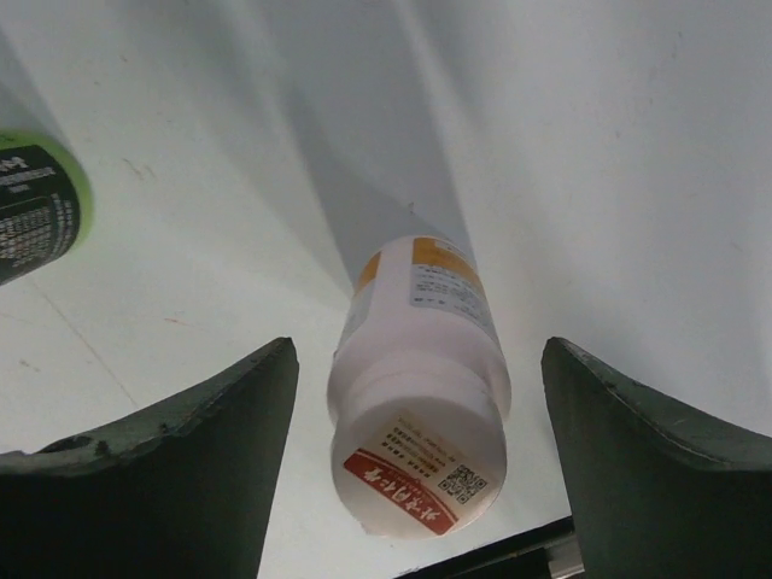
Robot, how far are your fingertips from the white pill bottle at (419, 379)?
Estimated at 4.0 cm.
